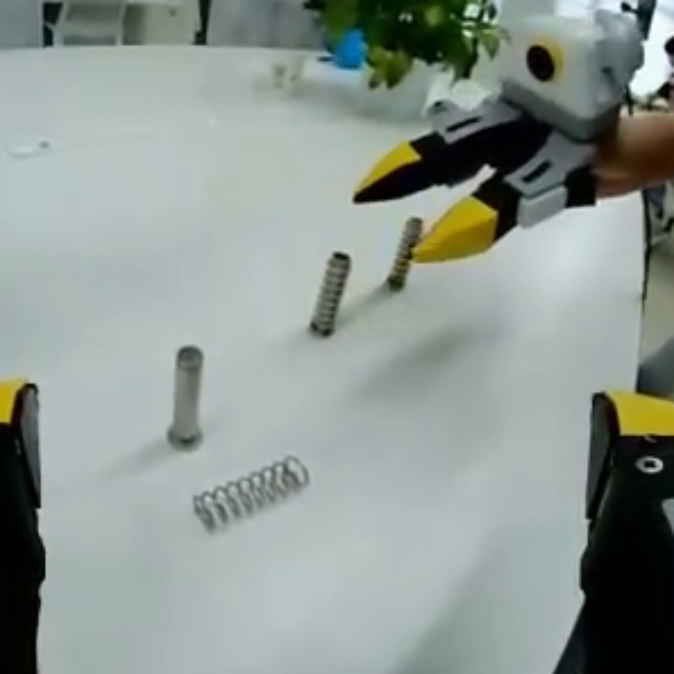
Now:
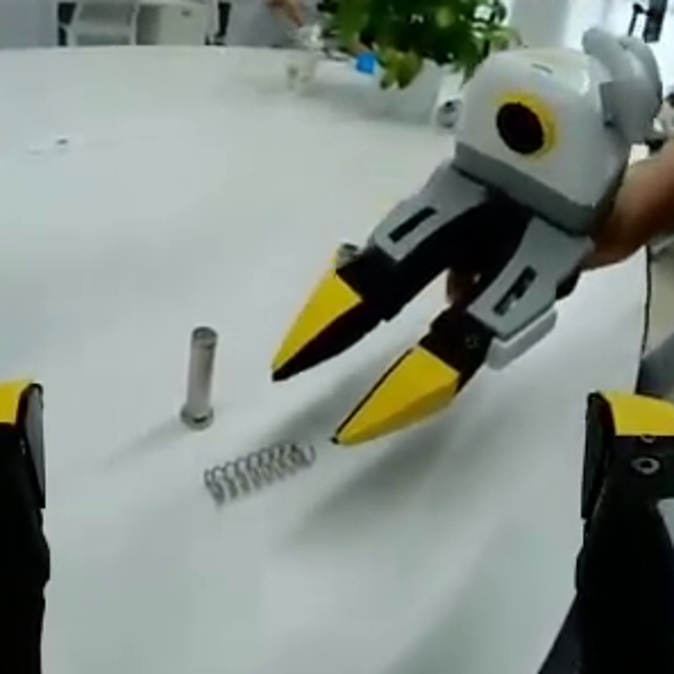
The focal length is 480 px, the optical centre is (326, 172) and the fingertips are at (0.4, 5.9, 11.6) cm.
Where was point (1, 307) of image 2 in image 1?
out of view
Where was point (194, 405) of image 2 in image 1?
[181, 425]
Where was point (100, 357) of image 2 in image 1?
[90, 363]
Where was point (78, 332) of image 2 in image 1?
[65, 338]
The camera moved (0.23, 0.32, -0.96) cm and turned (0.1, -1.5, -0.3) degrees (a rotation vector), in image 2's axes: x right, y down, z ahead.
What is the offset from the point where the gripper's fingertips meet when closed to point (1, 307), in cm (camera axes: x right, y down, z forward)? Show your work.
In image 1: out of view, so can't triangulate
Depth ≈ 23.6 cm
Right of the camera ≈ -19.8 cm
Down from the camera ≈ 8.2 cm
From the fingertips = (right, down, depth) - fingertips = (-19.8, 8.2, 23.6) - (0.4, 5.9, 11.6) = (-20.2, 2.3, 12.0) cm
Between the fingers? no
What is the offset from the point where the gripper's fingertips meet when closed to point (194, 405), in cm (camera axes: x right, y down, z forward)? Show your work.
In image 1: (181, 425)
Lens distortion: too large to triangulate
Depth ≈ 20.2 cm
Right of the camera ≈ -6.2 cm
Down from the camera ≈ 11.0 cm
From the fingertips = (right, down, depth) - fingertips = (-6.2, 11.0, 20.2) - (0.4, 5.9, 11.6) = (-6.6, 5.1, 8.6) cm
Between the fingers? no
